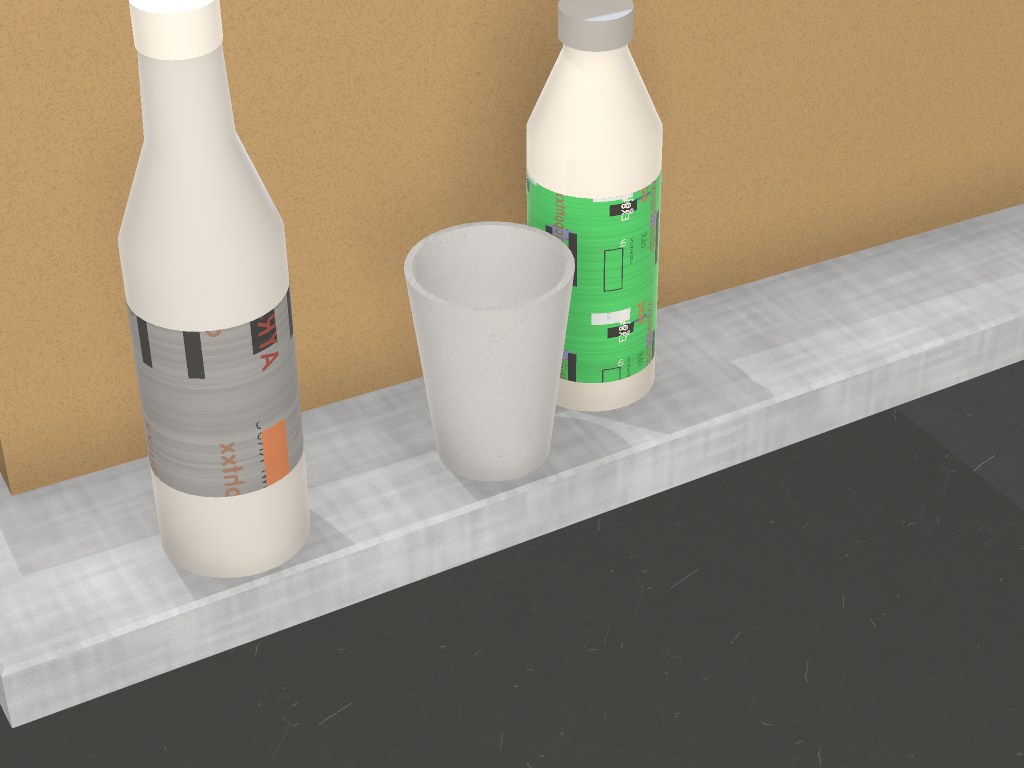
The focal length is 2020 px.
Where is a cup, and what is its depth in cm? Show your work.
Location: (491, 348)
Edges: (481, 222), (527, 473)
Size in pixels = sqrt((527 - 481)**2 + (473 - 222)**2) = 255 px
Physical size ~ 10.5 cm
Distance from the camera = focal length * physical size / size in pixels = 2020 * 10.5 / 255 = 83.2 cm
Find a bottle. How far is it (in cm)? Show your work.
Location: (210, 312)
Edges: (125, 294), (288, 279)
Size in pixels = sqrt((288 - 125)**2 + (294 - 279)**2) = 164 px
Physical size ~ 5.9 cm
Distance from the camera = focal length * physical size / size in pixels = 2020 * 5.9 / 164 = 72.7 cm
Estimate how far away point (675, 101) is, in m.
0.88
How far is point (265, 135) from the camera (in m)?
0.80
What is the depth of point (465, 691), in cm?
186.6
